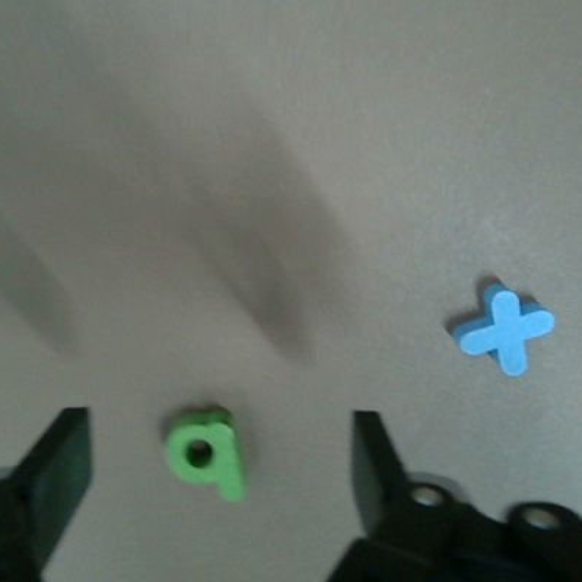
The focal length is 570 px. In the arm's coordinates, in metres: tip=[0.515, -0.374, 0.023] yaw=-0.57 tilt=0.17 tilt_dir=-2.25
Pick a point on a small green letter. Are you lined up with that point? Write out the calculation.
Small green letter: pixel (203, 457)
Spot straight below the gripper: (226, 396)
Gap right in the picture ≈ -0.010 m
Gap up in the picture ≈ -0.024 m
Picture right, in the arm's axes = (cos(yaw), sin(yaw)) = (cos(-0.57), sin(-0.57)) = (0.842, -0.540)
Picture up, in the arm's axes = (-sin(yaw), cos(yaw)) = (0.540, 0.842)
Move = gap right × picture right + gap up × picture up = -0.010 × (0.842, -0.540) + (-0.024) × (0.540, 0.842) = (-0.021, -0.015) m
Target = tip + move = (0.515, -0.374) + (-0.021, -0.015) = (0.494, -0.389) m
Length of the move = √((-0.021)² + (-0.015)²) = 0.026 m
Lined up (within 0.02 m)? 0.026 ≥ 0.02, so no
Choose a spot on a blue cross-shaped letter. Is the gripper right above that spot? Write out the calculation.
Blue cross-shaped letter: pixel (502, 333)
Spot straight below the gripper: (226, 396)
Gap right in the picture ≈ 0.088 m
Gap up in the picture ≈ 0.026 m
Picture right, in the arm's axes = (cos(yaw), sin(yaw)) = (cos(-0.57), sin(-0.57)) = (0.842, -0.540)
Picture up, in the arm's axes = (-sin(yaw), cos(yaw)) = (0.540, 0.842)
Move = gap right × picture right + gap up × picture up = 0.088 × (0.842, -0.540) + 0.026 × (0.540, 0.842) = (0.088, -0.026) m
Target = tip + move = (0.515, -0.374) + (0.088, -0.026) = (0.603, -0.400) m
Length of the move = √(0.088² + (-0.026)²) = 0.092 m
Lined up (within 0.02 m)? 0.092 ≥ 0.02, so no
